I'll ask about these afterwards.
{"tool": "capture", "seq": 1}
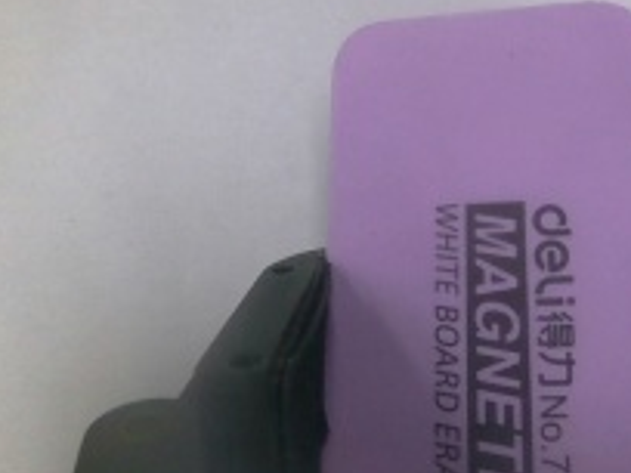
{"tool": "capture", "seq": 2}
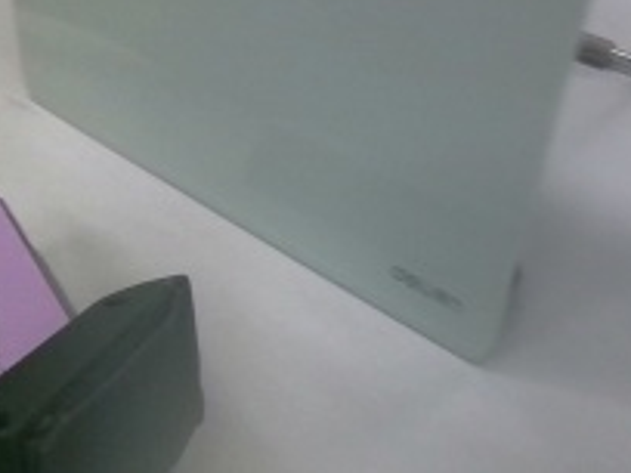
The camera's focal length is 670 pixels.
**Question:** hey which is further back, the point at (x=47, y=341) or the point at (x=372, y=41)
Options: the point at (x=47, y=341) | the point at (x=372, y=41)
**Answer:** the point at (x=372, y=41)

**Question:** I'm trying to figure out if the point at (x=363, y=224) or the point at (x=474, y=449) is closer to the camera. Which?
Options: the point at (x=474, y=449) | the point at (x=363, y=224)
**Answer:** the point at (x=474, y=449)

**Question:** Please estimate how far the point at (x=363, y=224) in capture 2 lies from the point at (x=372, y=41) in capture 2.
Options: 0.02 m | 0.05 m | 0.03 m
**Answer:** 0.05 m

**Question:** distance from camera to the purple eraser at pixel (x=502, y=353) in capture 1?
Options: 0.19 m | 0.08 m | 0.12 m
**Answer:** 0.08 m

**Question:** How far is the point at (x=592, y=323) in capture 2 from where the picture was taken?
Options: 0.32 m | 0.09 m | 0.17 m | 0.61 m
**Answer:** 0.17 m

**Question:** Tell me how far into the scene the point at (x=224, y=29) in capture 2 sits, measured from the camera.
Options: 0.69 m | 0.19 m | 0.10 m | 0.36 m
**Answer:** 0.19 m

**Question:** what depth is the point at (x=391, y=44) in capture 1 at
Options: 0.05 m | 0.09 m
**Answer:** 0.09 m

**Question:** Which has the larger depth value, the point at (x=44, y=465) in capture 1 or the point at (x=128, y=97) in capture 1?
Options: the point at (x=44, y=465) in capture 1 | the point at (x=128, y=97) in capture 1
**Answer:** the point at (x=128, y=97) in capture 1

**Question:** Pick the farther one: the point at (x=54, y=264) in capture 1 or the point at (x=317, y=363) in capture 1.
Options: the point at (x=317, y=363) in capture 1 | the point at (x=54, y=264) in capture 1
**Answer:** the point at (x=54, y=264) in capture 1

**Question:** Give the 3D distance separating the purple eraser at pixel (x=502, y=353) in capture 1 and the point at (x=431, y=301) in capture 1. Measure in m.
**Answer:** 0.01 m

